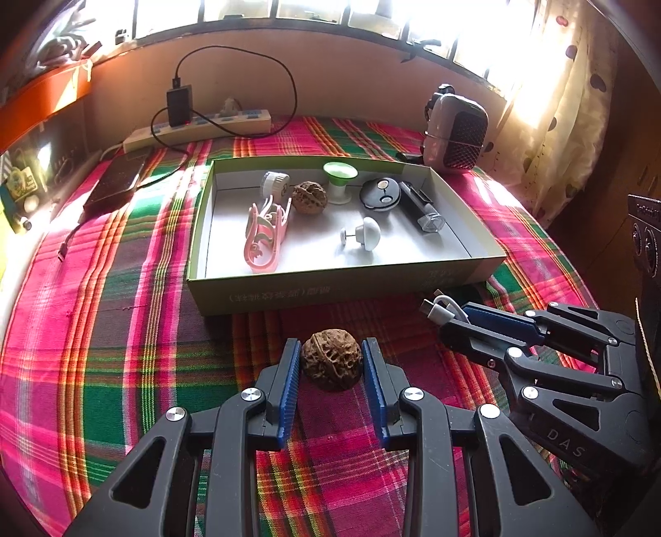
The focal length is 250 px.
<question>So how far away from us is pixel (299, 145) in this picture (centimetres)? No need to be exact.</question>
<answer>33 centimetres</answer>
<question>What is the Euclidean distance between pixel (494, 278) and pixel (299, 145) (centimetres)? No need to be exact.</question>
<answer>30 centimetres</answer>
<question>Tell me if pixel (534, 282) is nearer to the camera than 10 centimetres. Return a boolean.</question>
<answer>false</answer>
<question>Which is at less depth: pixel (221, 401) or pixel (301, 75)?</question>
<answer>pixel (221, 401)</answer>
